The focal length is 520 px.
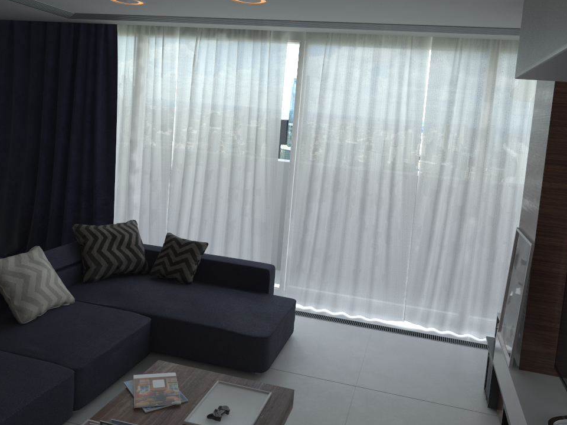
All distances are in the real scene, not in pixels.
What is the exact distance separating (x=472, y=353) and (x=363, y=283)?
42.2 inches

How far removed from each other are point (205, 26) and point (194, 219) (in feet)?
6.18

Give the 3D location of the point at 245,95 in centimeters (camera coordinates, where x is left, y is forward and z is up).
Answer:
(36, 495, 113)

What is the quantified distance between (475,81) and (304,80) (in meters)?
1.49

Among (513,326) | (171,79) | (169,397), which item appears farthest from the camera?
(171,79)

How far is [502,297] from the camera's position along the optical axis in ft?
14.8

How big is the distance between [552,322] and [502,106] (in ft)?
6.84

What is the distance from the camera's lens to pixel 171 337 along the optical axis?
378 centimetres

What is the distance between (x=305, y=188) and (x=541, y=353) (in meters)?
2.51

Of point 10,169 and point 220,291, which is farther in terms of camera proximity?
point 10,169

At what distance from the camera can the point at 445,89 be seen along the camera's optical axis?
4404mm

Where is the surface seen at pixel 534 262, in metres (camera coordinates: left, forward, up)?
(-1.35, 2.82, -0.27)

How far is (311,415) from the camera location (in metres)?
3.27

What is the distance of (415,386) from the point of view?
3.71 metres

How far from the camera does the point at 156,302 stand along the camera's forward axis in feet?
13.0

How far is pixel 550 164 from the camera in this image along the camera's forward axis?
272 cm

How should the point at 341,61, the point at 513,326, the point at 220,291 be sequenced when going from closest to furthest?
the point at 513,326 → the point at 220,291 → the point at 341,61

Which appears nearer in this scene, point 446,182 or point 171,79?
point 446,182

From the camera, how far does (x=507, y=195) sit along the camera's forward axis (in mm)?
4411

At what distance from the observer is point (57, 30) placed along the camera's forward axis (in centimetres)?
527

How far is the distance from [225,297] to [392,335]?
1485mm

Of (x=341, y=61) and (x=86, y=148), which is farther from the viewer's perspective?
(x=86, y=148)

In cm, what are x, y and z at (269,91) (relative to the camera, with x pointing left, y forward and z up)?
(13, 482, 113)
